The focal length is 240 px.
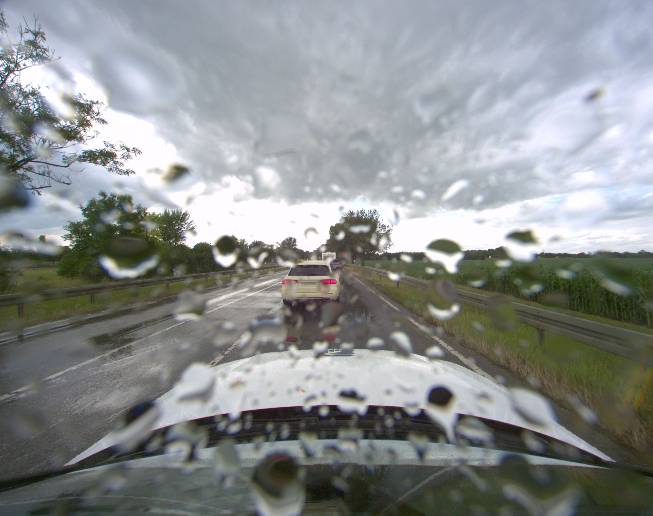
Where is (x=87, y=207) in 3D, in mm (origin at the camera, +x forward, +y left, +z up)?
(24330, 24233, 4810)

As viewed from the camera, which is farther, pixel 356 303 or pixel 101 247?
pixel 101 247

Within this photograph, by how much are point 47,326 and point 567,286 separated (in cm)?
1844

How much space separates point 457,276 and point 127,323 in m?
22.2

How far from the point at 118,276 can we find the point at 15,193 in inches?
787

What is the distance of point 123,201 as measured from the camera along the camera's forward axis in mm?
25833

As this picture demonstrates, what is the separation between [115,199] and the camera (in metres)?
26.3

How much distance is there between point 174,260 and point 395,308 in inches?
1428

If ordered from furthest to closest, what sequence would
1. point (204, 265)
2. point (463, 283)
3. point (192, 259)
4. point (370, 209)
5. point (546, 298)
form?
point (370, 209) → point (204, 265) → point (192, 259) → point (463, 283) → point (546, 298)

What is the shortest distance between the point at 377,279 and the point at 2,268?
2757 centimetres

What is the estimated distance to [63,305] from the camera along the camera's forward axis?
8454 millimetres

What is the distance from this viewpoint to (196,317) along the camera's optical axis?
657 centimetres

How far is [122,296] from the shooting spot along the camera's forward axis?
416 inches

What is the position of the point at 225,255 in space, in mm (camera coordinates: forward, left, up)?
(44837, 19339, 260)

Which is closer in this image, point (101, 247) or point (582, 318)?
point (582, 318)

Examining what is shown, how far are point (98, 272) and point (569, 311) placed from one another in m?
36.8

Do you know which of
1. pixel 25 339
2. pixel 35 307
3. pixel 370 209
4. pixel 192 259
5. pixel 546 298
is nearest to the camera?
pixel 25 339

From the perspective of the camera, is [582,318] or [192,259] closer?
[582,318]

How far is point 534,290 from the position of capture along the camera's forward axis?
13.1m

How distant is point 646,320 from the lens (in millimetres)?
8437

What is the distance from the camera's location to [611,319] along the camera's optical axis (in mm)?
8399

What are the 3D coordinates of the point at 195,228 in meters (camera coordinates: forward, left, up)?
(49.18, 27.24, 5.63)

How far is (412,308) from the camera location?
7.00 metres
